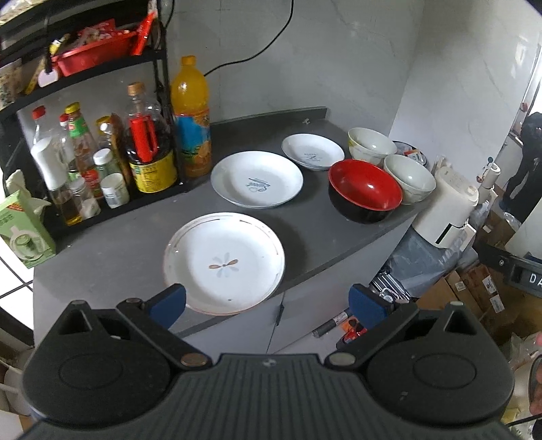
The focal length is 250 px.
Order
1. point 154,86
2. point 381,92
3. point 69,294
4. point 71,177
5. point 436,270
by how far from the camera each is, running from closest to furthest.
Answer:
1. point 69,294
2. point 71,177
3. point 154,86
4. point 436,270
5. point 381,92

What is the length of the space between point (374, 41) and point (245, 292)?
3.293 ft

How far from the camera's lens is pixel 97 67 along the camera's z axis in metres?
0.283

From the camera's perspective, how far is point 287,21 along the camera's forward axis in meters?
0.546

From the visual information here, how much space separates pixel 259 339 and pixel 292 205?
355mm

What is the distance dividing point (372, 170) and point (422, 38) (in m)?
0.934

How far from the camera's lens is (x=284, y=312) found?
1.765ft

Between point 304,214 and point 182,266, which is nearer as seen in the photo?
point 182,266

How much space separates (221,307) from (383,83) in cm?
110.8

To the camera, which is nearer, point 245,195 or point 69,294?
point 69,294

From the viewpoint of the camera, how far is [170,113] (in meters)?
0.414

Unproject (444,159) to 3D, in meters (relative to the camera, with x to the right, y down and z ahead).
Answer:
(0.768, -0.294, 0.879)

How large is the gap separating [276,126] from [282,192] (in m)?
0.344

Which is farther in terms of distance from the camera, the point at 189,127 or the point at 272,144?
the point at 272,144

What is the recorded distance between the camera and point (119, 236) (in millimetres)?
443

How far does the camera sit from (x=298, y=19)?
1.820 ft

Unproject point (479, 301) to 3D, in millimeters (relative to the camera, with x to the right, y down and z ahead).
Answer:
(865, 310, 730)

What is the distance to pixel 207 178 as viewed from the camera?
1.901 ft

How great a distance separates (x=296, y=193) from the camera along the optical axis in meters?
0.525

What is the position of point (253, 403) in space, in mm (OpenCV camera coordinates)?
(-3, 38, 44)

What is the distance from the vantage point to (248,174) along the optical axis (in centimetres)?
59.2

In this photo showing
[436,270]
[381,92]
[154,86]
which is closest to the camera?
[154,86]

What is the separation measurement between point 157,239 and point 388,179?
0.510m
